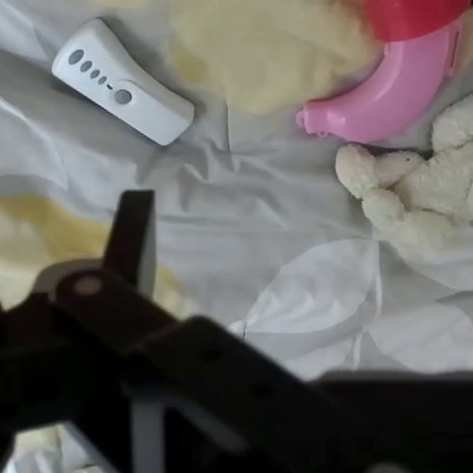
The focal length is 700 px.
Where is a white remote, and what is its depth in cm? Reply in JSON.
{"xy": [95, 66], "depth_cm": 59.4}
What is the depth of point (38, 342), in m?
0.11
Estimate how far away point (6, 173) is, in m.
0.63
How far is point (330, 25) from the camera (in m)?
0.59
